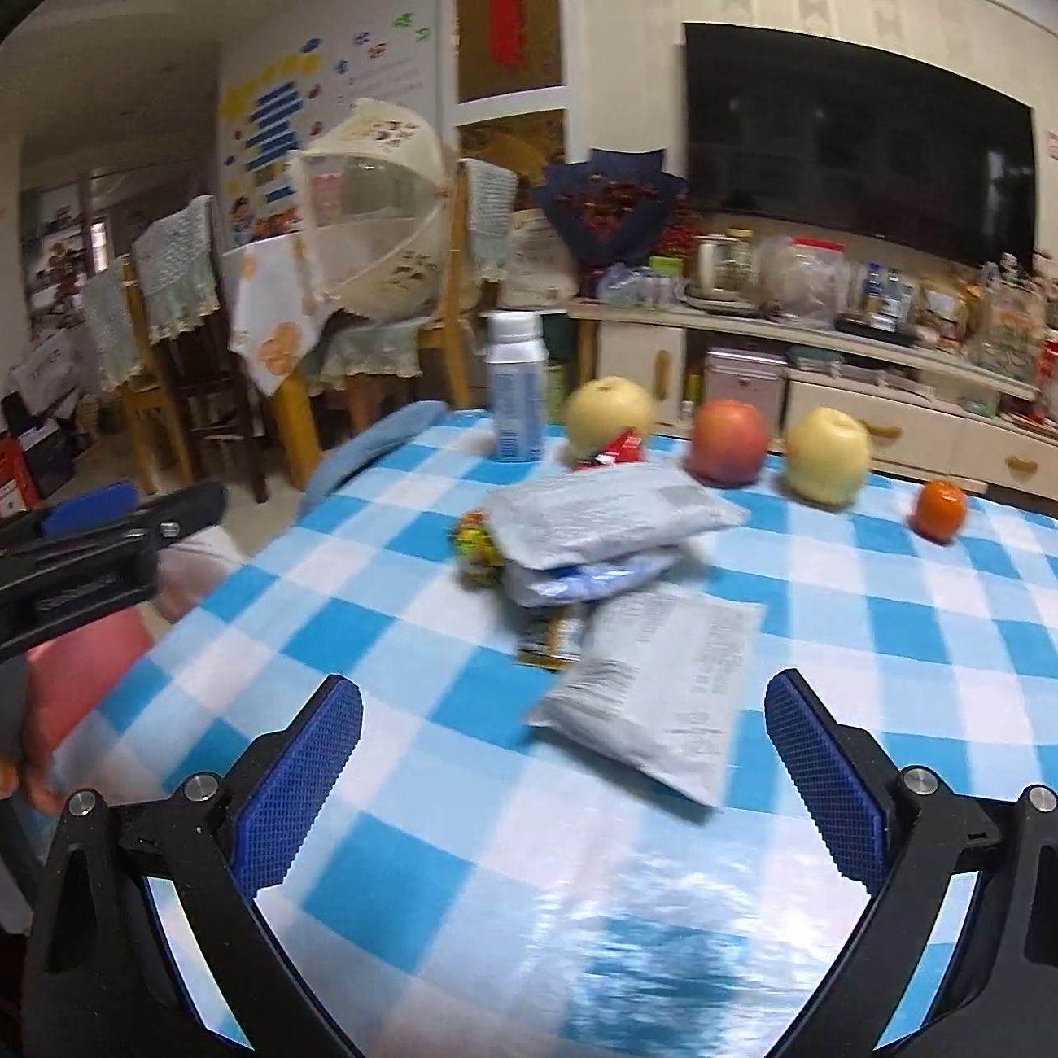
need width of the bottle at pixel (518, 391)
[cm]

5.1 centimetres

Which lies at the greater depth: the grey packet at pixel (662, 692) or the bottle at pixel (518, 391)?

the bottle

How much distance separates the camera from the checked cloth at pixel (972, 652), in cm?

23.6 centimetres

